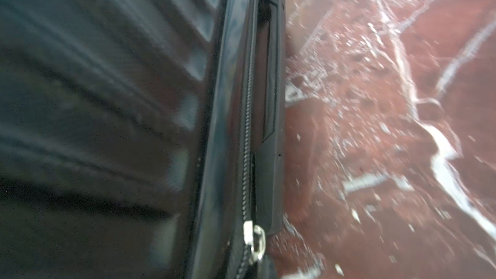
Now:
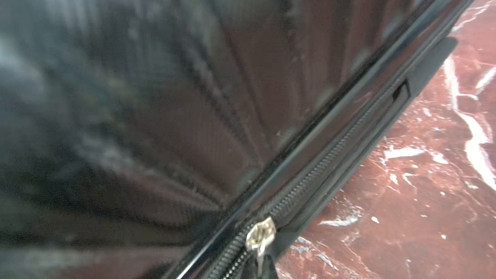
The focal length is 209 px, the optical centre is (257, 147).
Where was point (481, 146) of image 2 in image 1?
[450, 161]
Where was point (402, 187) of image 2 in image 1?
[366, 225]
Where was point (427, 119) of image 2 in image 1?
[386, 137]
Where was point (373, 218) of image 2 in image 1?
[337, 268]
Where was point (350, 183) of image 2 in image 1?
[308, 226]
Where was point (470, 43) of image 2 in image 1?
[424, 37]
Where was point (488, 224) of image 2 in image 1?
[467, 262]
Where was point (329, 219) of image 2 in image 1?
[290, 274]
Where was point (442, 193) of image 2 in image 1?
[411, 227]
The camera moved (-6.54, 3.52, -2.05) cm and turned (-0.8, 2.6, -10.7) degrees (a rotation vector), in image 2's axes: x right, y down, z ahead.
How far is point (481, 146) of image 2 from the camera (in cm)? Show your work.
Match in image 1: (450, 161)
Lens distortion: small
Corrected for the turn = (450, 161) rotated by (0.8, -2.6, 10.7) degrees = (427, 191)
Shift in x = 427 - 481 = -54 px
Pixels from centre = 427 - 257 = 170 px
Depth = (focal length * move right - pixels from centre * move ahead) / shift = (209 * (-6.54) - 170 * (-2.05)) / (-54) = (-1366.86 - (-348.5)) / (-54) = -1018.36 / (-54) = 18.9 cm
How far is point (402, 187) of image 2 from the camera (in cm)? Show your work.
Match in image 1: (366, 225)
Lens distortion: small, but non-square pixels can throw off triangulation
Depth ≈ 18.8 cm
